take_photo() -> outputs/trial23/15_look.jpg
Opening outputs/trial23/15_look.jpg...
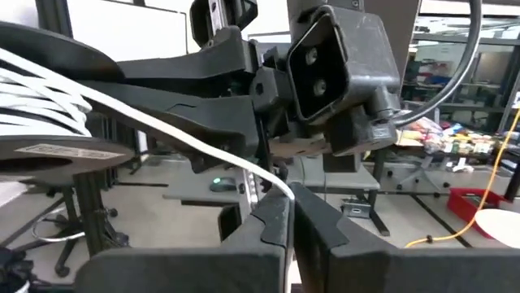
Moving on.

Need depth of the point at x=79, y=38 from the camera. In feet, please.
Roughly 7.1 feet

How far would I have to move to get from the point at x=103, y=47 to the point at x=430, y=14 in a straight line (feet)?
Roughly 12.6 feet

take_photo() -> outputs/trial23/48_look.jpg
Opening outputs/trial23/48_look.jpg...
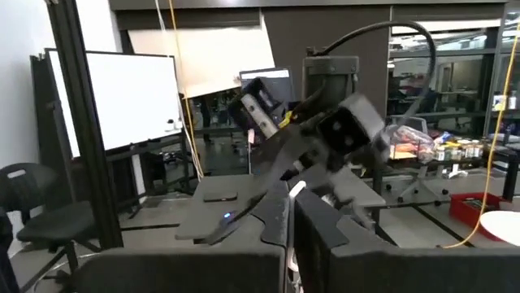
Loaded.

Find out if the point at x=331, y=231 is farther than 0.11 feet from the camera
Yep

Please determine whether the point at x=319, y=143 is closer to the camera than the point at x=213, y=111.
Yep

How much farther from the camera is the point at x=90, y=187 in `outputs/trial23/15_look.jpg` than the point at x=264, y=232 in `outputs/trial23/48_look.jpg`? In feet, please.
1.6 feet

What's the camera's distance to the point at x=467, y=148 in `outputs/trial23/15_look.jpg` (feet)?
Roughly 6.7 feet

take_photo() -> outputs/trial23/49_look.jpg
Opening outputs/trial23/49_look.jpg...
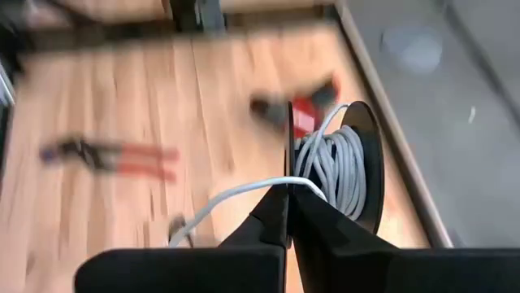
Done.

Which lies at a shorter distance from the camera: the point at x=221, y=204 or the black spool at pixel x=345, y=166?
The black spool at pixel x=345, y=166

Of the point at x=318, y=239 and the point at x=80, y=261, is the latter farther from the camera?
Yep

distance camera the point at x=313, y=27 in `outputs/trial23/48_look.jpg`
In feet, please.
Roughly 11.0 feet

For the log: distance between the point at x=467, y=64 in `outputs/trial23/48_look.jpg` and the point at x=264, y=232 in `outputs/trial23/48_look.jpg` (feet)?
Roughly 15.7 feet

